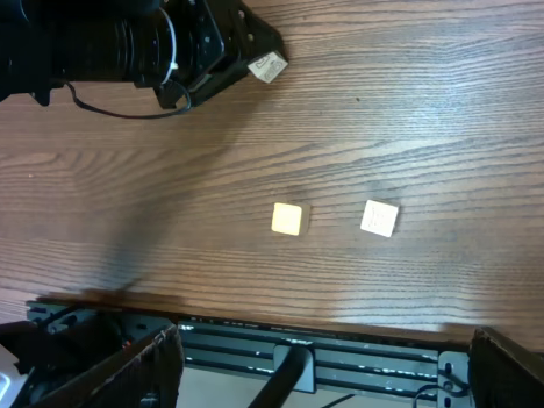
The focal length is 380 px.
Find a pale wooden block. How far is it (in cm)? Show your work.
Location: (292, 214)
Endpoints: (272, 217), (308, 220)
Apparent span = sqrt((308 - 272)^2 + (220 - 217)^2) = 36 px
Physical span: about 3.7 cm
Distance = focal length * physical span / apparent span = 380 * 3.7 / 36 = 39.1 cm
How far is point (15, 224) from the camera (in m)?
0.54
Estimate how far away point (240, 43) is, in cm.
30.4
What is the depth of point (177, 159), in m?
0.45
